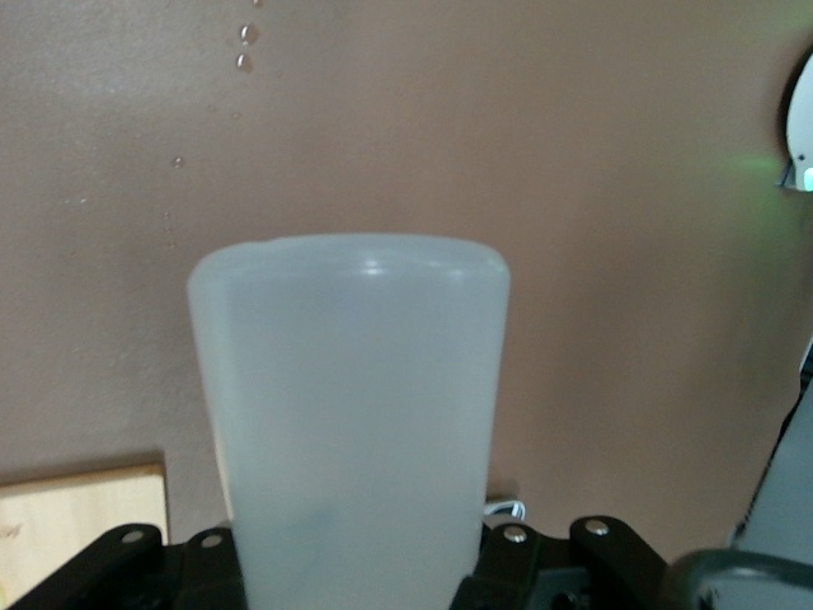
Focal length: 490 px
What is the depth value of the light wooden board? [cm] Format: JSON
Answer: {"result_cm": 33.4}
